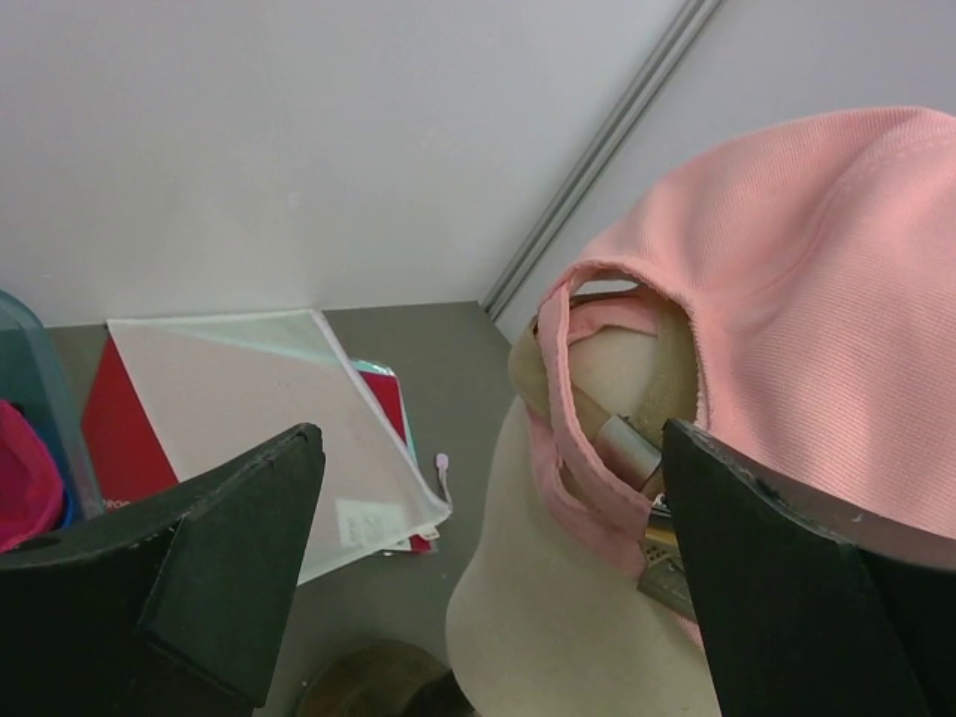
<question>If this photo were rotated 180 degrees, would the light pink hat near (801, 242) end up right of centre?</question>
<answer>no</answer>
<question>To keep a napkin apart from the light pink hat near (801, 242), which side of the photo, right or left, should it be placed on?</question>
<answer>left</answer>
